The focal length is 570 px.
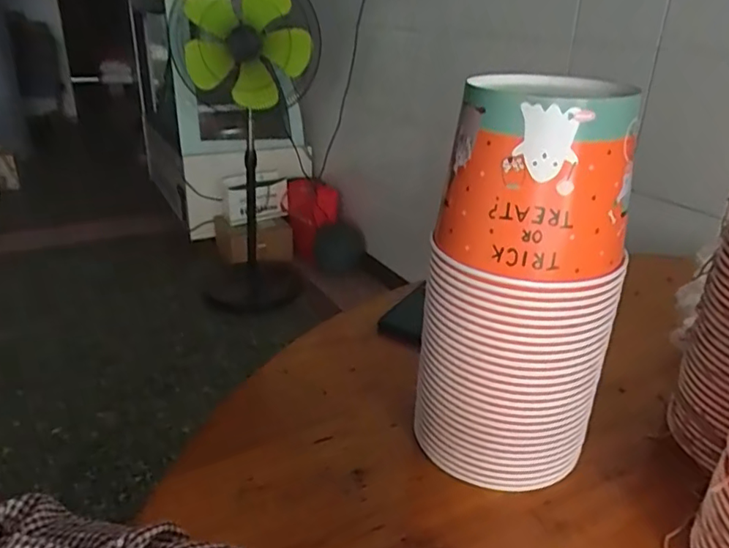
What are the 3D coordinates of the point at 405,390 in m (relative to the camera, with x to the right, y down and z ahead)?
(0.046, 0.130, 0.642)

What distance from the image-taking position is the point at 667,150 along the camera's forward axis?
1352mm

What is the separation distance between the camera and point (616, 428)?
1.943 ft

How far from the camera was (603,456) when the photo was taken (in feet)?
1.81

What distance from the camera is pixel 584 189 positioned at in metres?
0.40

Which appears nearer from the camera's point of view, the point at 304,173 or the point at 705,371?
the point at 705,371

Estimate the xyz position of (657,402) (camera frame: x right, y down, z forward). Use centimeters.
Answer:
(32.5, 14.2, 63.3)

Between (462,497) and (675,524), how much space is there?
18.0 cm

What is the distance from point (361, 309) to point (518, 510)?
380mm

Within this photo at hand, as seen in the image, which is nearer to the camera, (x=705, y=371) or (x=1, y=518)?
(x=1, y=518)

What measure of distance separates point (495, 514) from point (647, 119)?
114.0 centimetres

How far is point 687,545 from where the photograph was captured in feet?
1.54

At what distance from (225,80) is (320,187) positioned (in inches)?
36.35

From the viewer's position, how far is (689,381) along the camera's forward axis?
0.57 m

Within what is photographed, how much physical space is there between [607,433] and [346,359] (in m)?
0.30

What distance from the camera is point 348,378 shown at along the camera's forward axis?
2.175 feet

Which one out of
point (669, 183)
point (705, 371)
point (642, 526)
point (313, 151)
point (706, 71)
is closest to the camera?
point (642, 526)

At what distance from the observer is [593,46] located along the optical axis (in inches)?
58.85

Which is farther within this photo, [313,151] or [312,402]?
[313,151]

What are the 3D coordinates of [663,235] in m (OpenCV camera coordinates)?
(0.765, -0.098, 1.462)

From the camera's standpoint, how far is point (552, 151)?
391mm

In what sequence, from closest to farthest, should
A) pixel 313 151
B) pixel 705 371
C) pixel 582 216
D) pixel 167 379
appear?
pixel 582 216 < pixel 705 371 < pixel 167 379 < pixel 313 151

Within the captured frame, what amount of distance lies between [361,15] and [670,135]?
1.16 m
